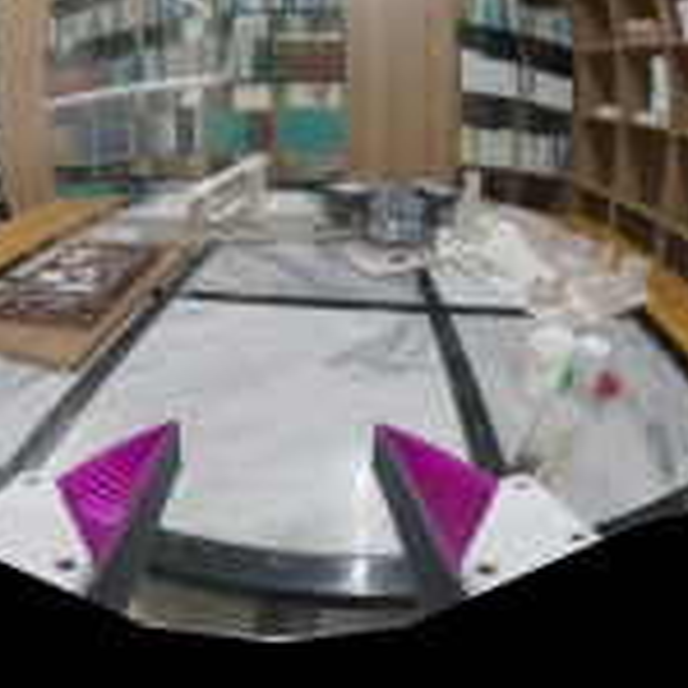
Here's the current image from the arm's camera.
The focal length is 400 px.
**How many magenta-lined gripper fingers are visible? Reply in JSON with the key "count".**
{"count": 2}

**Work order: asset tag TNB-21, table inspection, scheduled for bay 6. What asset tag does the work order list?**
The work order lists asset tag TNB-21.

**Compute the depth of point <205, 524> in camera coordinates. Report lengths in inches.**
Around 15.4 in

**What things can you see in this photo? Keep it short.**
Table, architectural-looking models, cup, clear bottle, bookshelves, gripper fingers

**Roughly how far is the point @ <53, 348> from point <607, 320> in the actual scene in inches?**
Around 47.3 in

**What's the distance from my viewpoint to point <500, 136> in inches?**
Around 89.8 in

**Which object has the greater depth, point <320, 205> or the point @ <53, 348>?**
Point <320, 205>

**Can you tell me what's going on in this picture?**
A gripper with two fingers faces a marble-patterned table holding several models, a cup and a bottle, with shelves of books behind it.

